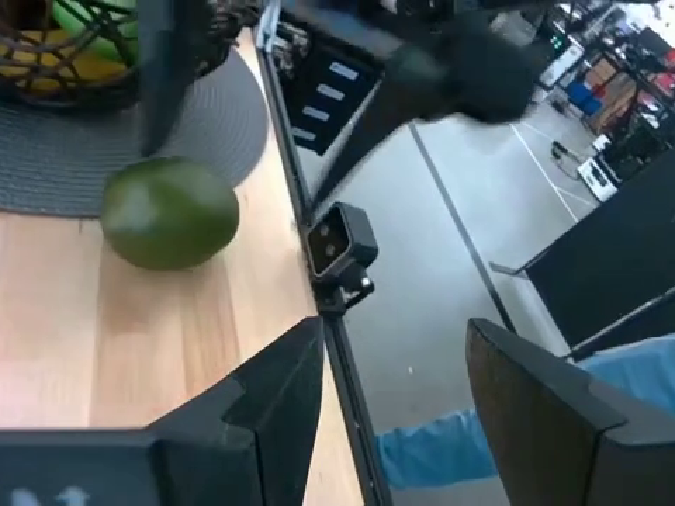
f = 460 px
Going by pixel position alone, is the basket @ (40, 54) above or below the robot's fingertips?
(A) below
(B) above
B
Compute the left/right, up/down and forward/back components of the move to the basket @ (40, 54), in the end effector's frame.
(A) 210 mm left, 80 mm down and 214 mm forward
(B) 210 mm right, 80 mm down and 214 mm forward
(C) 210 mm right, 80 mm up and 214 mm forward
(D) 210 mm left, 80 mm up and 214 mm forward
D
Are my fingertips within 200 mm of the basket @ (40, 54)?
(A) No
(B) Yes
A
